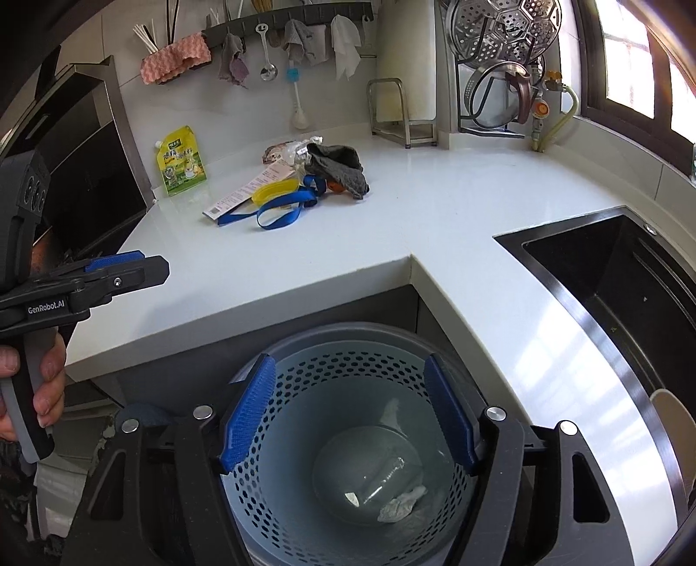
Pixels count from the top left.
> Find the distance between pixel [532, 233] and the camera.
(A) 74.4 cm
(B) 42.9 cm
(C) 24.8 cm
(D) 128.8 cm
C
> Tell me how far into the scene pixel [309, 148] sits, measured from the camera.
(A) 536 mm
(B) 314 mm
B
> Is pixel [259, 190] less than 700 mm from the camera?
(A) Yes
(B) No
A
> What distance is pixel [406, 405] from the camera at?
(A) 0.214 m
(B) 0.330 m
B
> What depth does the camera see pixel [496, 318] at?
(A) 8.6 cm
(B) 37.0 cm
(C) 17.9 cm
C
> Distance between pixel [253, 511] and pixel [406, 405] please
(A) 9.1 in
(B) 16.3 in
A
